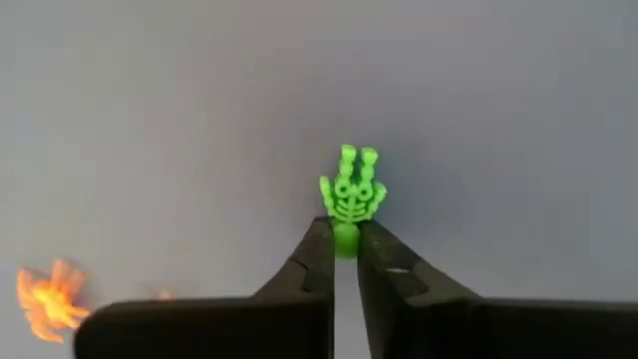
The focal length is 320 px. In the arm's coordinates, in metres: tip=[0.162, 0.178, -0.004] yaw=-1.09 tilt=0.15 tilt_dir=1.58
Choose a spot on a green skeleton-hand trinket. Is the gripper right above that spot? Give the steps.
Green skeleton-hand trinket: at (351, 199)
Going straight down, the gripper lands at: (350, 222)
Error right in the image ≈ -0.001 m
Error up in the image ≈ 0.014 m
Image right, in the arm's axes = (cos(yaw), sin(yaw)) = (cos(-1.09), sin(-1.09)) = (0.462, -0.887)
Image up, in the arm's axes = (-sin(yaw), cos(yaw)) = (0.887, 0.462)
Move = error right × image right + error up × image up = -0.001 × (0.462, -0.887) + 0.014 × (0.887, 0.462) = (0.012, 0.007) m
Goal = tip + move = (0.162, 0.178) + (0.012, 0.007) = (0.174, 0.185) m
Distance to move = √(0.012² + 0.007²) = 0.014 m
Lined up (within 0.02 m)? 0.014 < 0.02, so yes
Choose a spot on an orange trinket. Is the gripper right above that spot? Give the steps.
Orange trinket: at (48, 297)
Going straight down, the gripper lands at: (350, 222)
Error right in the image ≈ -0.133 m
Error up in the image ≈ -0.042 m
Image right, in the arm's axes = (cos(yaw), sin(yaw)) = (cos(-1.09), sin(-1.09)) = (0.462, -0.887)
Image up, in the arm's axes = (-sin(yaw), cos(yaw)) = (0.887, 0.462)
Move = error right × image right + error up × image up = -0.133 × (0.462, -0.887) + (-0.042) × (0.887, 0.462) = (-0.099, 0.099) m
Goal = tip + move = (0.162, 0.178) + (-0.099, 0.099) = (0.063, 0.277) m
Distance to move = √((-0.099)² + 0.099²) = 0.140 m
Lined up (within 0.02 m)? 0.140 ≥ 0.02, so no
